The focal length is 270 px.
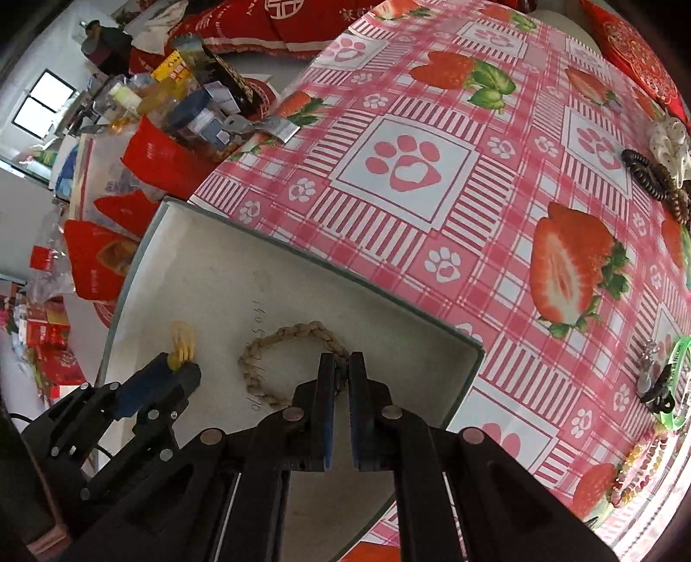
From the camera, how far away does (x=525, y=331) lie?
0.11 metres

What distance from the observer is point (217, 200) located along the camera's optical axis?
0.18 m

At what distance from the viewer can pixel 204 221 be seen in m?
0.15

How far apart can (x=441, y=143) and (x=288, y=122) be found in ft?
0.38

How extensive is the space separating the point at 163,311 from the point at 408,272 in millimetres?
175

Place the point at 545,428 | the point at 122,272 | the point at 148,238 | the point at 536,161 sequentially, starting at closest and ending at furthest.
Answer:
the point at 545,428 → the point at 536,161 → the point at 148,238 → the point at 122,272

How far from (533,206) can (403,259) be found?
90mm

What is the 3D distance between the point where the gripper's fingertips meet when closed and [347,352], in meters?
0.009

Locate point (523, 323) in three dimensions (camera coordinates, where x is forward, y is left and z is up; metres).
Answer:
(0.114, -0.097, -0.015)

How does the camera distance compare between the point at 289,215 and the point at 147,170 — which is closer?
the point at 289,215

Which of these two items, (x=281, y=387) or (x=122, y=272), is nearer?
(x=281, y=387)

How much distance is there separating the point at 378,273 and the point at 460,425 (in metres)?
0.09

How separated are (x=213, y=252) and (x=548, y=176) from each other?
0.23m

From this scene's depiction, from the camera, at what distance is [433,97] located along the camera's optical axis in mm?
148

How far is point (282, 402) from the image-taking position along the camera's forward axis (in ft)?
0.43

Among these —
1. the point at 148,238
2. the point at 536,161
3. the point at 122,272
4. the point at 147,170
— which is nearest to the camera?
the point at 536,161

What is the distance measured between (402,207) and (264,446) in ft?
0.43

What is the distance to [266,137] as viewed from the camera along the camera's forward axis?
183 mm

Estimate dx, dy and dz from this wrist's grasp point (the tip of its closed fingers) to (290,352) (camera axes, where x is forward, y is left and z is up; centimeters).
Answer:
(0.9, 2.7, 0.6)

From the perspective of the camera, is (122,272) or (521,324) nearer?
(521,324)

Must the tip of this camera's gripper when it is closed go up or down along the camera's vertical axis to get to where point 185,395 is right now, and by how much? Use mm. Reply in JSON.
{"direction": "down", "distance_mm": 22}

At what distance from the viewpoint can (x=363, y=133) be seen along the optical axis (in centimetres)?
15.8

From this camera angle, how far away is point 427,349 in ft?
0.40

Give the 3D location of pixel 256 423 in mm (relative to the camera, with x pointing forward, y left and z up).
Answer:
(137, 48, -74)

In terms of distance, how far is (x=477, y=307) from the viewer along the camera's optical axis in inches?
4.83

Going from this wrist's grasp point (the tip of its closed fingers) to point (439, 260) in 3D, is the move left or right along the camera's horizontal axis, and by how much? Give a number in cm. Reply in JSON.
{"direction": "right", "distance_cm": 5.2}

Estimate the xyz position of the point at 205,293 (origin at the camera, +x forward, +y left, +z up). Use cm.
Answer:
(16.0, 8.8, 0.1)
